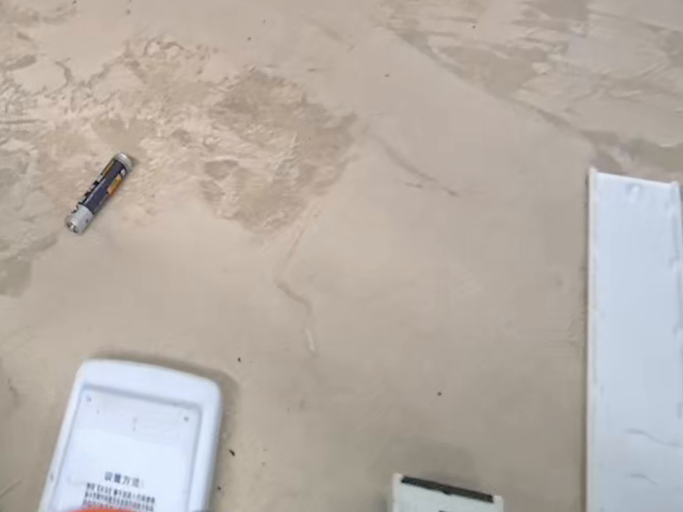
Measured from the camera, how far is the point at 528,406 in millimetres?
273

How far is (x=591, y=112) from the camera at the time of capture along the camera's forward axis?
0.348m

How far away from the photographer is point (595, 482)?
0.261m

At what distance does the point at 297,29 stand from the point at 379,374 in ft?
0.607

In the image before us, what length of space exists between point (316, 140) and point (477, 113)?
0.071m

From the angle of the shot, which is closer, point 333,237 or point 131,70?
point 333,237

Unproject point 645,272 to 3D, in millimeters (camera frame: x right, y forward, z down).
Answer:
(101, 304, 3)

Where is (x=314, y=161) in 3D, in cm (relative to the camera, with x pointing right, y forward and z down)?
(-1.4, 32.4, -4.1)

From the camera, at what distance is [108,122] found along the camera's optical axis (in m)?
0.328

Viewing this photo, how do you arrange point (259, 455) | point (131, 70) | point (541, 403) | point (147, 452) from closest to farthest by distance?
point (147, 452), point (259, 455), point (541, 403), point (131, 70)

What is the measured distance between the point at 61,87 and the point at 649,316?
271 mm

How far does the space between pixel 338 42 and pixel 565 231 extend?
135 millimetres

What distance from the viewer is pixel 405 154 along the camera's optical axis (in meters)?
0.329

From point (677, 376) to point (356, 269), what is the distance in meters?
0.104

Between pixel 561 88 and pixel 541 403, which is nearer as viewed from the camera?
pixel 541 403

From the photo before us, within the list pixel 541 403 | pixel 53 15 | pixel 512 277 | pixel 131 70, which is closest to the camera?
pixel 541 403

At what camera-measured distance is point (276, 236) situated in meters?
0.300

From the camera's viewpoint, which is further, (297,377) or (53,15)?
(53,15)

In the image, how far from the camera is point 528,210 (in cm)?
31.7

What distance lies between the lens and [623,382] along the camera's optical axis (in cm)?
28.1

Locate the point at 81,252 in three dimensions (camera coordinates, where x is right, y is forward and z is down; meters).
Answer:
(-0.113, 0.287, 0.000)

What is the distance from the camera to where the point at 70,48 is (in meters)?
0.356

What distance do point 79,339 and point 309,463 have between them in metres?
0.098
